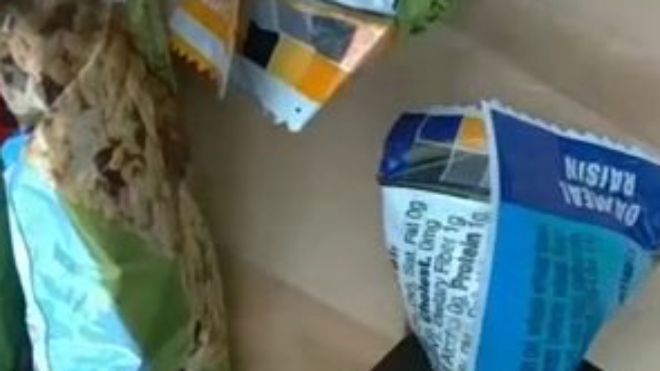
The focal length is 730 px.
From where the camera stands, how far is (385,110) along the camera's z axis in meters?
0.10

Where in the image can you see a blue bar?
(511, 300)

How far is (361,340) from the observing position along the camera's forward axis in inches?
4.25

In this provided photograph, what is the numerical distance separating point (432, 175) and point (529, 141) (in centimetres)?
1.1

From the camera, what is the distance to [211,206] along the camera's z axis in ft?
0.35

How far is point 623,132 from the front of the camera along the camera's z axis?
3.89 inches

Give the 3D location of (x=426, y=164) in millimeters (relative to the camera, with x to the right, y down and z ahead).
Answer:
(11, -2, 79)

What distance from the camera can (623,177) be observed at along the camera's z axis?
0.258 ft

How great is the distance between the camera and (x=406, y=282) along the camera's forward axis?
80 millimetres

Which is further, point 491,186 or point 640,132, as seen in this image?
point 640,132

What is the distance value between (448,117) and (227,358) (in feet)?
0.16

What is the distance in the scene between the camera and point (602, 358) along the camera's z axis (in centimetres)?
10.3

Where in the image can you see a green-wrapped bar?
[97, 235]

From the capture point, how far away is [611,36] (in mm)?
97

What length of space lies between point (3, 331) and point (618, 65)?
0.09 m

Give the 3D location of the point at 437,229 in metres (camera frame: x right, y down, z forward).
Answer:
(0.012, 0.005, 0.077)

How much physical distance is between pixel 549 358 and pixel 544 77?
4.2 centimetres
